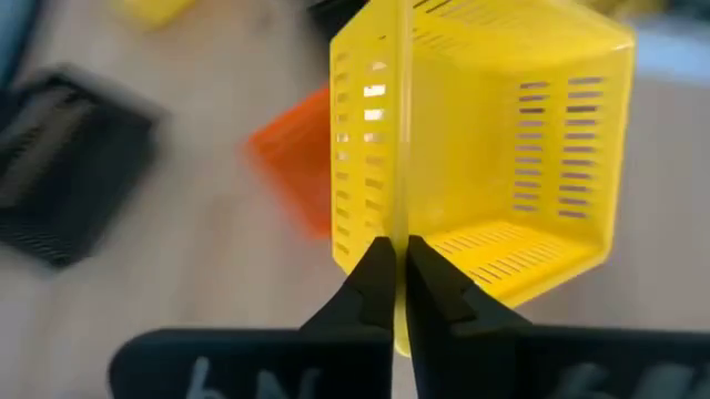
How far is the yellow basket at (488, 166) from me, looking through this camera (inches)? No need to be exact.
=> 9 in
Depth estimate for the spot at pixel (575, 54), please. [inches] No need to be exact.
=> 8 in
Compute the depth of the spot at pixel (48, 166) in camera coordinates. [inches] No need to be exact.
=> 13 in
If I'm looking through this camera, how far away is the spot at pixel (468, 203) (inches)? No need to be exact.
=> 9 in
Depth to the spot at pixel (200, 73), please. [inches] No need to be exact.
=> 16 in
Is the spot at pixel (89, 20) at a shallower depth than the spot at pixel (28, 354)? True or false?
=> false
